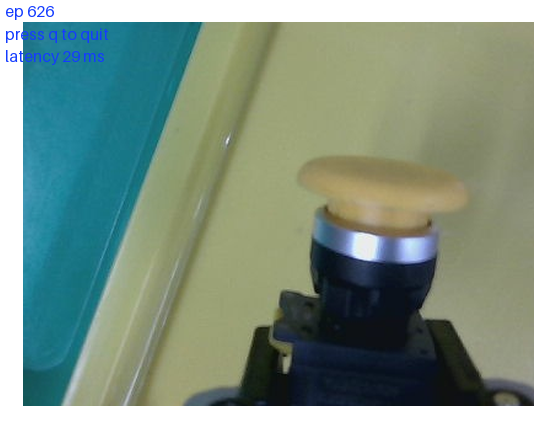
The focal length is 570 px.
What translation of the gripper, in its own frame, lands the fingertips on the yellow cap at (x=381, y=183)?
Right by 0.00 m; up by 0.05 m; back by 0.02 m
